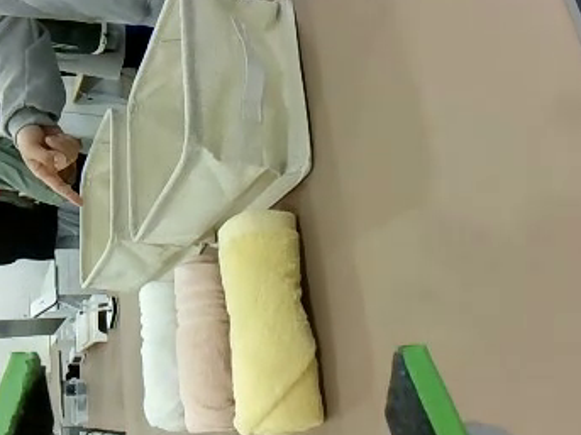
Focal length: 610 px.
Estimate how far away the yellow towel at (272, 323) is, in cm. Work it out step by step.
Actual size: about 7.2 cm
Endpoints: (231, 327), (307, 321)
Size in pixels = sqrt((307 - 231)^2 + (327 - 321)^2) = 76 px
Depth = focal length * actual size / size in pixels = 610 * 7.2 / 76 = 57.8 cm
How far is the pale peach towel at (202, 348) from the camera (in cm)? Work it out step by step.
Actual size: about 20.7 cm
Endpoints: (197, 258), (208, 432)
Size in pixels = sqrt((208 - 197)^2 + (432 - 258)^2) = 174 px
Depth = focal length * actual size / size in pixels = 610 * 20.7 / 174 = 72.6 cm
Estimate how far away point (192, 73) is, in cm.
56.7
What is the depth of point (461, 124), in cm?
40.5
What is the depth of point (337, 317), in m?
0.535
